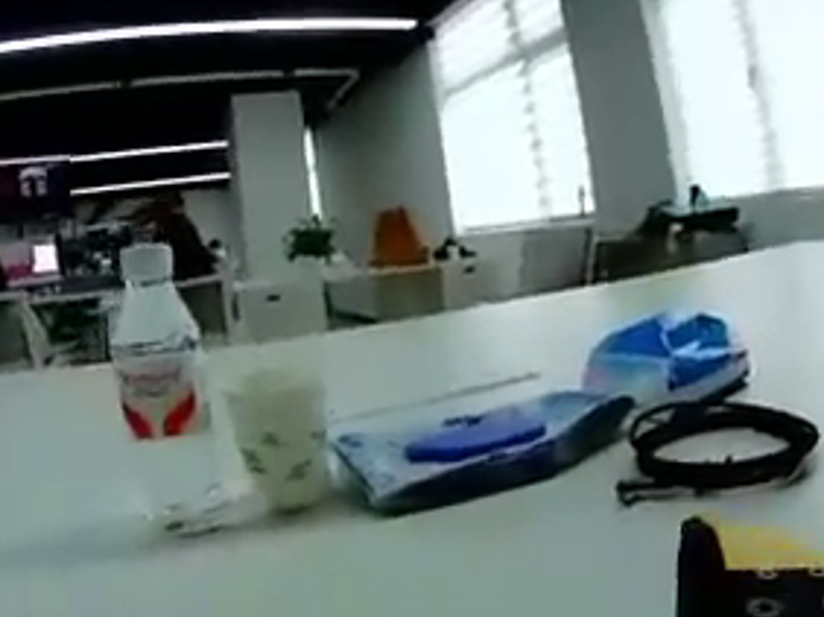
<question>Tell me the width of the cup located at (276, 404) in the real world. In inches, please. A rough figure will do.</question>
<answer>Around 2 in</answer>
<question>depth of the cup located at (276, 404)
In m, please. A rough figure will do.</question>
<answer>Around 0.36 m</answer>
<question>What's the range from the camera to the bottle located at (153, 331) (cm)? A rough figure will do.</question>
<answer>Around 35 cm</answer>
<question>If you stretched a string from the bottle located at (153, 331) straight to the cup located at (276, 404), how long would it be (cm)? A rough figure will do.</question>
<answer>Around 8 cm</answer>
